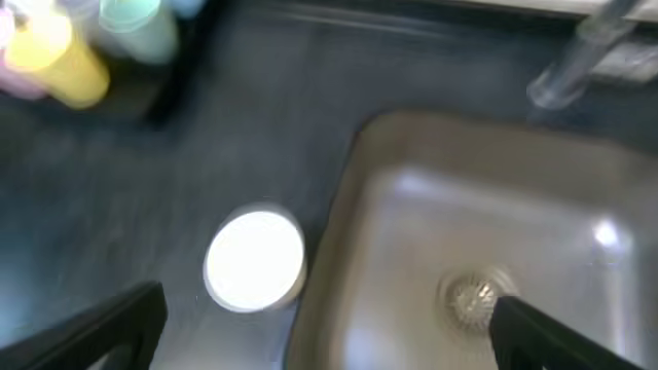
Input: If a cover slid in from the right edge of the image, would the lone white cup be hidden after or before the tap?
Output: after
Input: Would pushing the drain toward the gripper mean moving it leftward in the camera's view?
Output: yes
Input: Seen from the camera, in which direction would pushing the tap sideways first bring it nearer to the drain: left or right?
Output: left
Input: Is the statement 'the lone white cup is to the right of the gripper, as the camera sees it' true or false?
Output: false
